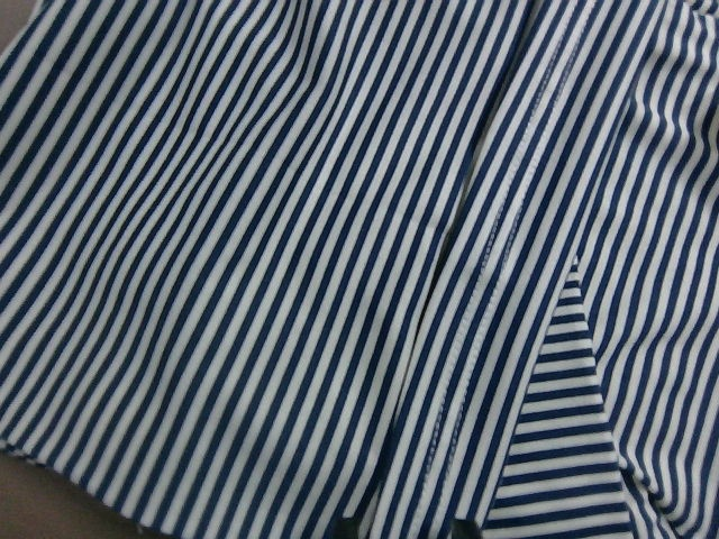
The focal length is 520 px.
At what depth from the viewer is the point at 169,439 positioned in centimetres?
16.2

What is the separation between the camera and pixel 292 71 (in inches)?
7.50

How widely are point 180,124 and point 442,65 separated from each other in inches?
3.86

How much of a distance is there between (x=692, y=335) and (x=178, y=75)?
208 millimetres

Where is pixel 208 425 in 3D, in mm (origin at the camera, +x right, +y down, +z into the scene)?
(-48, 49, 163)

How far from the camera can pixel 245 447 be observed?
0.163 meters

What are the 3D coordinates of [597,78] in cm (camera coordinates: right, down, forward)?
(8.9, -7.2, 19.6)

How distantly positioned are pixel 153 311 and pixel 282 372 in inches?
1.82

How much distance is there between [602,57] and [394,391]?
148mm

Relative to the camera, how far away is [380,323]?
0.174 meters

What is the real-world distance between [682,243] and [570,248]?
47 mm

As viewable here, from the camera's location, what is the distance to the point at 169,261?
0.561 ft

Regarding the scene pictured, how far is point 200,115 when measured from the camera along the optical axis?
0.612 feet

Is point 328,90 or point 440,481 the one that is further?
point 328,90

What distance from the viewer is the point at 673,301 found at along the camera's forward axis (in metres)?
0.187

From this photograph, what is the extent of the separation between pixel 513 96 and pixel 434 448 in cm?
12.9

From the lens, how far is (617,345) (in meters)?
0.184

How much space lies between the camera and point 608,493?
16.7 centimetres

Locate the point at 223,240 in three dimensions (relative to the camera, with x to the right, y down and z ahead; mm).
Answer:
(-46, -9, 172)

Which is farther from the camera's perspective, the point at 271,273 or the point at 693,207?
the point at 693,207

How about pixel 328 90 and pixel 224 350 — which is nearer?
pixel 224 350
